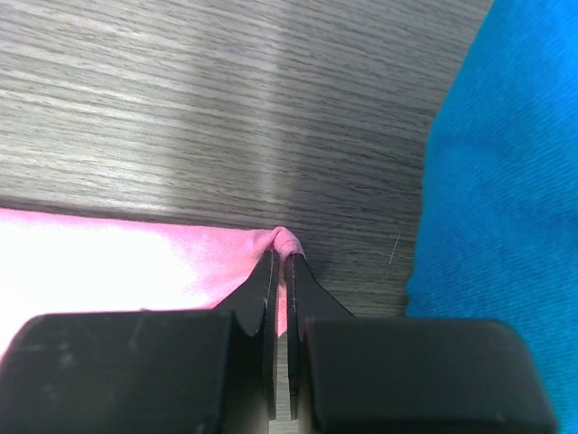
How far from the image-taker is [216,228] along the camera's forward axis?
0.143 meters

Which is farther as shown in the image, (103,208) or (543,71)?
(103,208)

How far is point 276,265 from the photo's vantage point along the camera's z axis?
4.92 inches

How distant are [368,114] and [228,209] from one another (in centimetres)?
6.9

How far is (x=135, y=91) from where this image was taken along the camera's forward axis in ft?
0.395

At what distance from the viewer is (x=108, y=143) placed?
124 mm

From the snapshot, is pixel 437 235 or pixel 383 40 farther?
pixel 383 40

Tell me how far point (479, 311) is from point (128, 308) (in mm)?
127

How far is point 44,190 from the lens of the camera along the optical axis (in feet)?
0.406

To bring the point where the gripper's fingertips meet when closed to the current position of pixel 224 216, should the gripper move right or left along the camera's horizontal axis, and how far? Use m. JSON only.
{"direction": "left", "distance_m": 0.024}

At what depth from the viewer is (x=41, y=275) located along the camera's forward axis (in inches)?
5.06

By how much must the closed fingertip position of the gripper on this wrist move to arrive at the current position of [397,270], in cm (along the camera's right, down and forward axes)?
(5.6, 0.9, 2.6)

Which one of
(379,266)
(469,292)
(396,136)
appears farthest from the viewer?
(379,266)

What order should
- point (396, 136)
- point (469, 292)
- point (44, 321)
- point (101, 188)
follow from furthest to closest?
point (396, 136) → point (101, 188) → point (469, 292) → point (44, 321)

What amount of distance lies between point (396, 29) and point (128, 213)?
4.91 inches

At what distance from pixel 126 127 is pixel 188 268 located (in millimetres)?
57

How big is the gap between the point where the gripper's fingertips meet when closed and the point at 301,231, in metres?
0.015

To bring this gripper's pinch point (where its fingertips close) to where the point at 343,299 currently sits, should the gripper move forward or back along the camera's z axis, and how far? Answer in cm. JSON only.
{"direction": "forward", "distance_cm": 2.3}

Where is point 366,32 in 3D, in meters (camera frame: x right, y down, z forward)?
(0.029, -0.070, 0.133)

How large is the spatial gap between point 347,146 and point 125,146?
0.085 m

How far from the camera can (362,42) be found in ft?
0.439

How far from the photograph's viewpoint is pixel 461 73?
0.064 meters

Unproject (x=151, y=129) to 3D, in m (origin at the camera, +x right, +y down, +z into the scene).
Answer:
(-0.050, -0.031, 0.126)

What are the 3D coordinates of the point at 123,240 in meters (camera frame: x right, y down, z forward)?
(-0.063, 0.009, 0.133)

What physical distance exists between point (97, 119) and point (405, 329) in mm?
124

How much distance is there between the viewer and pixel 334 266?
165 millimetres
